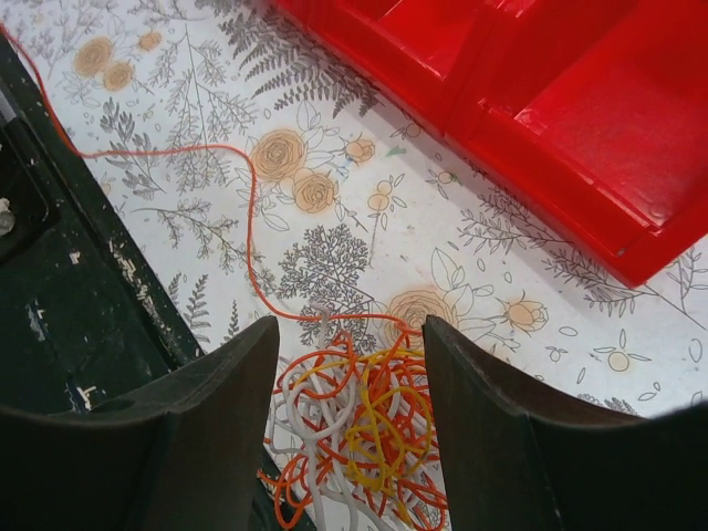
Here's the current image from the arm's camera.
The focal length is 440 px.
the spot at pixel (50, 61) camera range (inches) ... 15.0
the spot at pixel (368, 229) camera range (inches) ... 10.2
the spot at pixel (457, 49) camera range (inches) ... 10.8
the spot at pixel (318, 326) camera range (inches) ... 9.8
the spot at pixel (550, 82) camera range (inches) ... 9.9
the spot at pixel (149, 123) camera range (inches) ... 12.9
